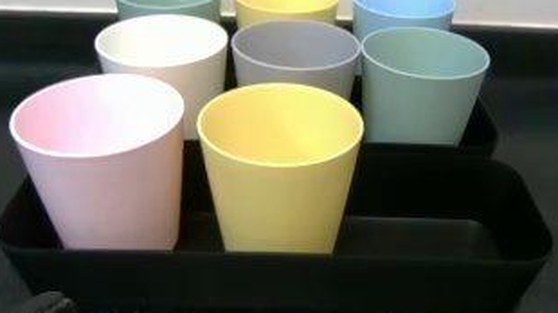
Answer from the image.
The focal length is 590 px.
After a horizontal flip of the image, would the yellow cup seen at (x=279, y=130) sit on the left side of the green cup seen at (x=423, y=117)? Format: JSON
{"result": "no"}
In a left-right flipped copy of this picture, which side would the pink cup seen at (x=96, y=126) be on relative to the yellow cup seen at (x=279, y=130), right or left? Format: JSON
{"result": "right"}
To centre the pink cup seen at (x=96, y=126) in the frame, would a left or right pan of the camera help? Format: JSON
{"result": "left"}
Reading the photo right to left like a line of Arabic text, do you come to the black tray seen at (x=443, y=234) before or after the photo's centre? Format: JSON
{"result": "before"}
If the photo were rotated a quarter turn clockwise, would the black tray seen at (x=443, y=234) end up nearer the bottom or top? Format: JSON
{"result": "bottom"}
